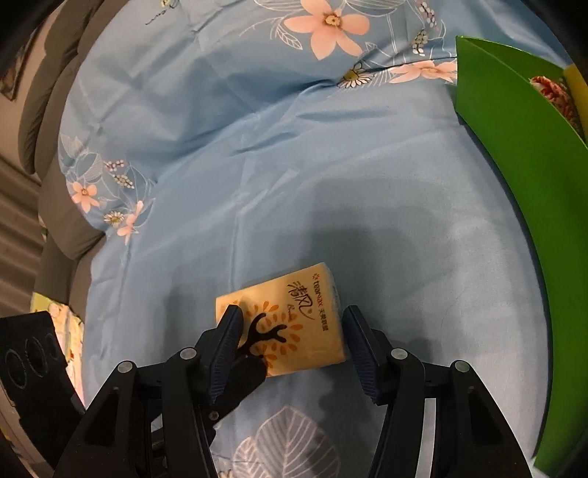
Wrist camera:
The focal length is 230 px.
Point <210, 72> is how far from the camera? Measure in cm.
Answer:
19.8
What's the distance from my viewpoint to point <104, 229>? Measure in cm.
Answer:
41.9
Straight-line distance, point <210, 72> to point <295, 375>? Measure in cm.
Answer:
31.7
What is the depth value of point <317, 245>? Measure in cm.
Answer:
14.6
depth from camera for point <295, 375>
Measure in cm.
Answer:
11.9
For point <318, 105> and point <375, 245>, which is farther from the camera?
Answer:
point <318, 105>
